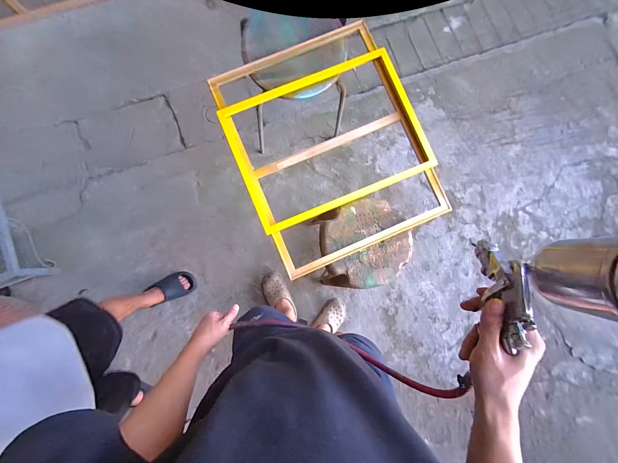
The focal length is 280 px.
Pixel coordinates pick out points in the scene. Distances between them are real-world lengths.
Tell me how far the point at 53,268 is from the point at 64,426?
1372mm

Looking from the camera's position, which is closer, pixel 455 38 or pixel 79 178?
pixel 79 178

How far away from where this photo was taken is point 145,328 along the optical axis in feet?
4.139

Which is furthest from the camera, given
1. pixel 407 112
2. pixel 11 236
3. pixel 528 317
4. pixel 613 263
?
pixel 11 236

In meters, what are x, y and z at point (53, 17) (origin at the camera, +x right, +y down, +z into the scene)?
(-1.278, -1.073, 1.384)

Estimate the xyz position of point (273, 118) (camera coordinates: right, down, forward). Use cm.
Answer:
(-17.5, -56.8, 138.3)

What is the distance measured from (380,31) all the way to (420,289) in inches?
55.56

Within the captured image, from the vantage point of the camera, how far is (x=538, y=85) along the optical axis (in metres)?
1.582

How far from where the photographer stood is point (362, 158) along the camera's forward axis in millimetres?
1463

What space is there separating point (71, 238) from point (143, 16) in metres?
1.150

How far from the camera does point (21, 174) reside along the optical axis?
1237 mm

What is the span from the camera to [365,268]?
0.945 metres

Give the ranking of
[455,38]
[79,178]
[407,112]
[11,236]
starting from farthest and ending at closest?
[455,38], [79,178], [11,236], [407,112]

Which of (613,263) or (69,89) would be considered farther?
(69,89)

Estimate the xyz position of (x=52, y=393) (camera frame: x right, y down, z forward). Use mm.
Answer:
(-549, 347, 591)

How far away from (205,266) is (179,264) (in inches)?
4.96

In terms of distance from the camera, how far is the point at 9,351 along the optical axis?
1.806 ft

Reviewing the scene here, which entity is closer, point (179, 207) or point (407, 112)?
point (407, 112)

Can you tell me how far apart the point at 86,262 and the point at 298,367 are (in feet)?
4.548

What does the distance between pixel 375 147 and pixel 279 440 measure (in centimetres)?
144.4

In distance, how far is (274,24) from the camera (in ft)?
3.300

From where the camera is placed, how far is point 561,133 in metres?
1.559

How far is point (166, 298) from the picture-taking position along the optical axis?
124.1cm
